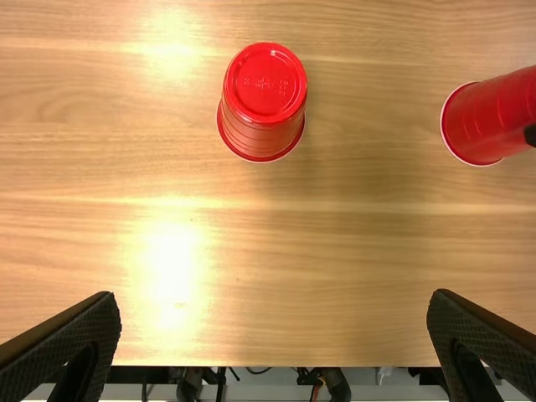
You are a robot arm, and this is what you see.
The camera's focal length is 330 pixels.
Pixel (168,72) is 0.0 centimeters above the table.
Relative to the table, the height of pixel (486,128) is 5.5 centimeters.
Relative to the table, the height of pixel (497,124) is 6.7 centimeters.
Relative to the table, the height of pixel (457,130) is 2.0 centimeters.
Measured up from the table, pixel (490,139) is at 5.1 centimeters.
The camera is 35.7 centimeters above the table.
